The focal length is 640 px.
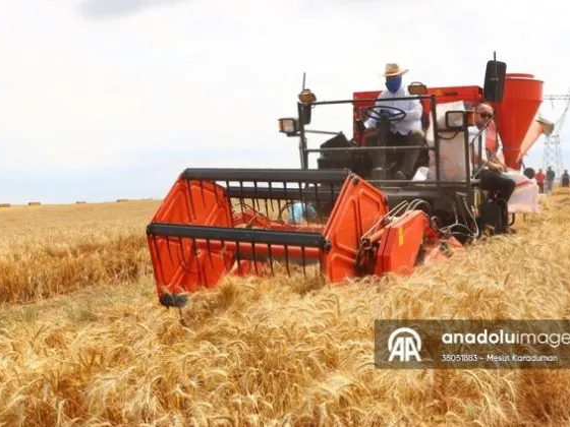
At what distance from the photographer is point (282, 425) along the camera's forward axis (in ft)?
8.93

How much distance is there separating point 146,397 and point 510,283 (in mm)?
2673

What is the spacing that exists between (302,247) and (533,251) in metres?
2.79

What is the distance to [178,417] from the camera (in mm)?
2777

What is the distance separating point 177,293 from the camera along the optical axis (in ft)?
17.3

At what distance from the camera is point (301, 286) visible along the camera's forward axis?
456cm

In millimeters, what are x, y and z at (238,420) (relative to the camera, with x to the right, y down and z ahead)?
(-201, 904, 2810)

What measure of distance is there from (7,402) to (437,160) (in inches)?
178

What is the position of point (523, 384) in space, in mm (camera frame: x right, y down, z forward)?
(1245, 895, 3288)

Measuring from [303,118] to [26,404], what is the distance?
4937mm

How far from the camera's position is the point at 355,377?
9.87ft

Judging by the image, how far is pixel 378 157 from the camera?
22.8 ft

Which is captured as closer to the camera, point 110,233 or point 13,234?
point 110,233

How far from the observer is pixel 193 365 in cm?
316

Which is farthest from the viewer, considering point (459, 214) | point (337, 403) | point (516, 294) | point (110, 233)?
point (110, 233)

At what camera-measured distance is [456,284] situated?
14.1 ft

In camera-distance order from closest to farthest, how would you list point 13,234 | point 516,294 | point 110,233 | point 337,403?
point 337,403 < point 516,294 < point 110,233 < point 13,234

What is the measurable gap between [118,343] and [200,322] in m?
0.82

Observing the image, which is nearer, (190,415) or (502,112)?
(190,415)

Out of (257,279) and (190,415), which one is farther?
(257,279)

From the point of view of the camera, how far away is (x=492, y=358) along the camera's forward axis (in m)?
3.31

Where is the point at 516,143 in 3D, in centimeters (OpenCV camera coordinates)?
(315, -95, 858)

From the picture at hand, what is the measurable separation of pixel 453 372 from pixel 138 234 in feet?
32.1
